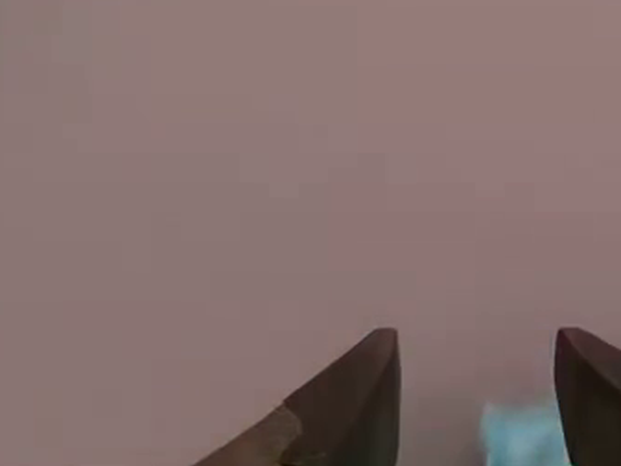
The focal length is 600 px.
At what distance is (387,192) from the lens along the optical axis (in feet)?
0.611

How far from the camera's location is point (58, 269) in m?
0.187

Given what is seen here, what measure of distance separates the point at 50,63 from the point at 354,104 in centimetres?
10.2

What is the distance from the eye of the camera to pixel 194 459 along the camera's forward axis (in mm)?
163

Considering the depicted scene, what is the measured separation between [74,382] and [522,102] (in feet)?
0.523

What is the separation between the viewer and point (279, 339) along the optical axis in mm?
173

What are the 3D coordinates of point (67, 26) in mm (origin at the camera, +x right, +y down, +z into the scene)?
(-81, -70, 223)

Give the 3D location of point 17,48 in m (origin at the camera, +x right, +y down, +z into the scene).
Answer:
(-0.095, -0.061, 0.219)

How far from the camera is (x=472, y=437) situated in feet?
0.507

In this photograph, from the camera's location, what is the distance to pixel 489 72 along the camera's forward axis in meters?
0.199

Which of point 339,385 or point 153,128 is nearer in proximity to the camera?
point 339,385

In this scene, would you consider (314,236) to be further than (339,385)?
Yes

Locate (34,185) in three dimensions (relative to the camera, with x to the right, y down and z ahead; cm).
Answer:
(-8.1, -1.4, 19.8)

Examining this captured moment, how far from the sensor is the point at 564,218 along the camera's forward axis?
0.575 feet

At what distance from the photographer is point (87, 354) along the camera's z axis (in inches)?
6.96

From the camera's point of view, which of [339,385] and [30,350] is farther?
[30,350]

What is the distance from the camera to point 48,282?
18.5 cm

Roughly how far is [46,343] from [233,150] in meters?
0.077

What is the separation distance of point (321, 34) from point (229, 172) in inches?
2.38

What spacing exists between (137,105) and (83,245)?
50mm
